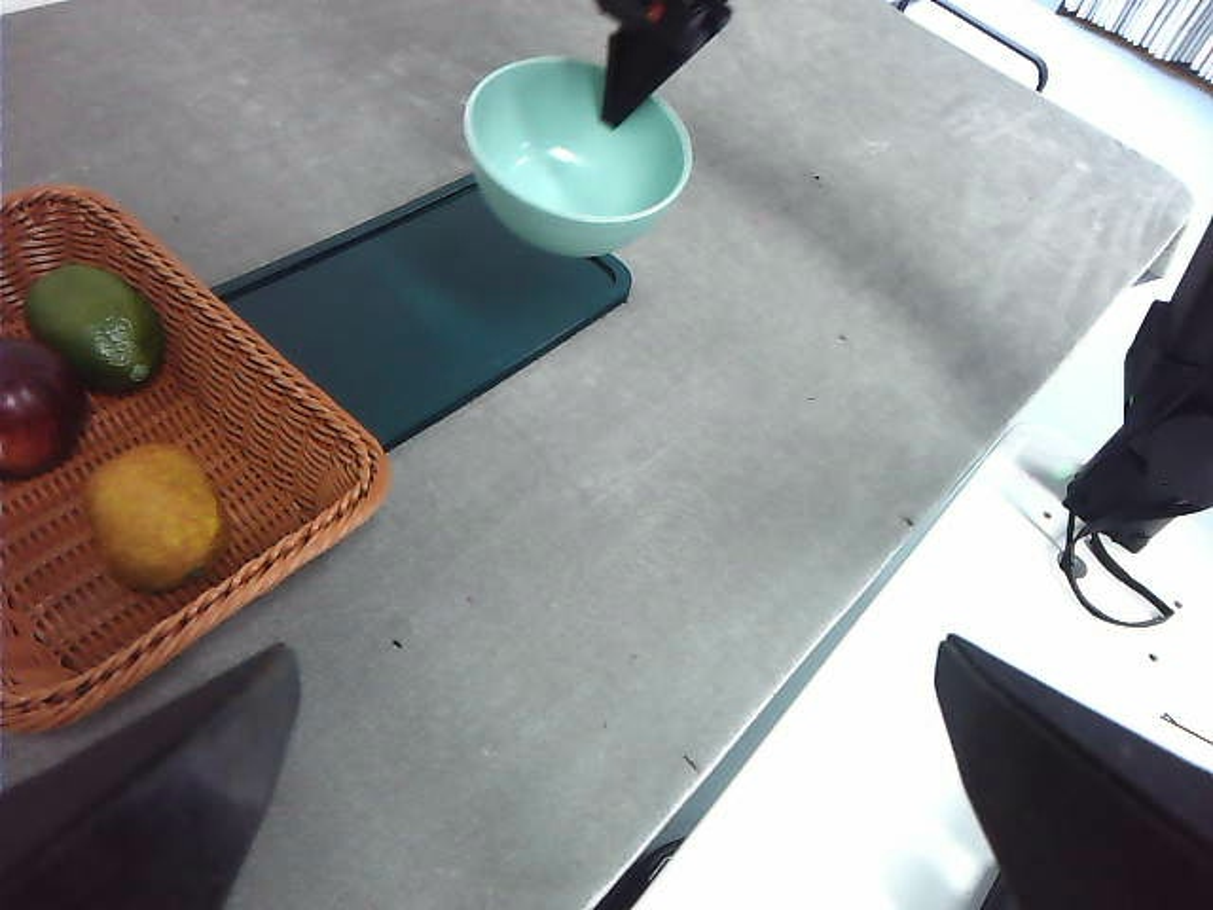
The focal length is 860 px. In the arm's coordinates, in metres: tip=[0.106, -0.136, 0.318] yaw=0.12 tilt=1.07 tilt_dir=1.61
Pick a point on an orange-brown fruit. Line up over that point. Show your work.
Orange-brown fruit: at (152, 518)
Where the gripper would land: below the image
Gap right in the image ≈ -0.182 m
Gap up in the image ≈ 0.178 m
Image right, in the arm's axes = (cos(yaw), sin(yaw)) = (cos(0.12), sin(0.12)) = (0.993, 0.120)
Image up, in the arm's axes = (-sin(yaw), cos(yaw)) = (-0.120, 0.993)
Move = gap right × image right + gap up × image up = -0.182 × (0.993, 0.120) + 0.178 × (-0.120, 0.993) = (-0.202, 0.155) m
Target = tip + move = (0.106, -0.136) + (-0.202, 0.155) = (-0.096, 0.019) m
Length of the move = √((-0.202)² + 0.155²) = 0.255 m
Lined up already (within 0.02 m)? 0.255 ≥ 0.02, so no
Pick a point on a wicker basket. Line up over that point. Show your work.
Wicker basket: at (287, 408)
Where the gripper would land: below the image
Gap right in the image ≈ -0.140 m
Gap up in the image ≈ 0.252 m
Image right, in the arm's axes = (cos(yaw), sin(yaw)) = (cos(0.12), sin(0.12)) = (0.993, 0.120)
Image up, in the arm's axes = (-sin(yaw), cos(yaw)) = (-0.120, 0.993)
Move = gap right × image right + gap up × image up = -0.140 × (0.993, 0.120) + 0.252 × (-0.120, 0.993) = (-0.169, 0.233) m
Target = tip + move = (0.106, -0.136) + (-0.169, 0.233) = (-0.063, 0.097) m
Length of the move = √((-0.169)² + 0.233²) = 0.288 m
Lined up already (within 0.02 m)? 0.288 ≥ 0.02, so no
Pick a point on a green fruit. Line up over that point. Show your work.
Green fruit: at (95, 327)
Where the gripper would land: below the image
Gap right in the image ≈ -0.242 m
Gap up in the image ≈ 0.285 m
Image right, in the arm's axes = (cos(yaw), sin(yaw)) = (cos(0.12), sin(0.12)) = (0.993, 0.120)
Image up, in the arm's axes = (-sin(yaw), cos(yaw)) = (-0.120, 0.993)
Move = gap right × image right + gap up × image up = -0.242 × (0.993, 0.120) + 0.285 × (-0.120, 0.993) = (-0.275, 0.254) m
Target = tip + move = (0.106, -0.136) + (-0.275, 0.254) = (-0.169, 0.118) m
Length of the move = √((-0.275)² + 0.254²) = 0.374 m
Lined up already (within 0.02 m)? 0.374 ≥ 0.02, so no
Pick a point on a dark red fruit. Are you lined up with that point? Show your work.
Dark red fruit: at (31, 402)
Where the gripper would land: below the image
Gap right in the image ≈ -0.252 m
Gap up in the image ≈ 0.232 m
Image right, in the arm's axes = (cos(yaw), sin(yaw)) = (cos(0.12), sin(0.12)) = (0.993, 0.120)
Image up, in the arm's axes = (-sin(yaw), cos(yaw)) = (-0.120, 0.993)
Move = gap right × image right + gap up × image up = -0.252 × (0.993, 0.120) + 0.232 × (-0.120, 0.993) = (-0.278, 0.200) m
Target = tip + move = (0.106, -0.136) + (-0.278, 0.200) = (-0.172, 0.064) m
Length of the move = √((-0.278)² + 0.200²) = 0.342 m
Lined up (within 0.02 m)? 0.342 ≥ 0.02, so no
